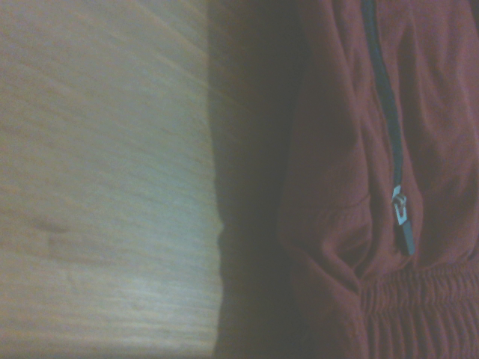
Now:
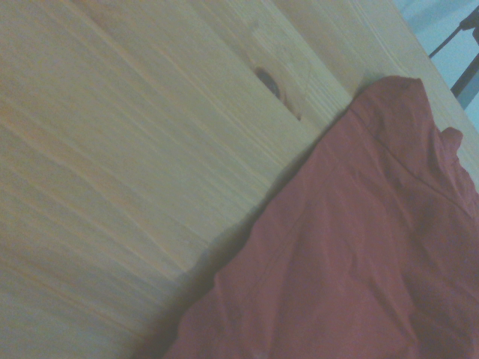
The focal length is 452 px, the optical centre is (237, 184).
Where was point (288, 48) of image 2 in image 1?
out of view
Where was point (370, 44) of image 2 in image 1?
out of view
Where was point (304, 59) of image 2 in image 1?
out of view
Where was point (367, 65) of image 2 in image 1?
out of view
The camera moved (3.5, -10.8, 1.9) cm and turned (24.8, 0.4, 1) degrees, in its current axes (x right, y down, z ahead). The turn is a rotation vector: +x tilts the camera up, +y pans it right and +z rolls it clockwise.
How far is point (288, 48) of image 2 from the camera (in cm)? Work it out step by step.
In image 1: out of view, so can't triangulate
Depth by eye ≈ 25.5 cm
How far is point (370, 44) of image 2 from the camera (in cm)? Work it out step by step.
In image 1: out of view, so can't triangulate
Depth by eye ≈ 34.7 cm
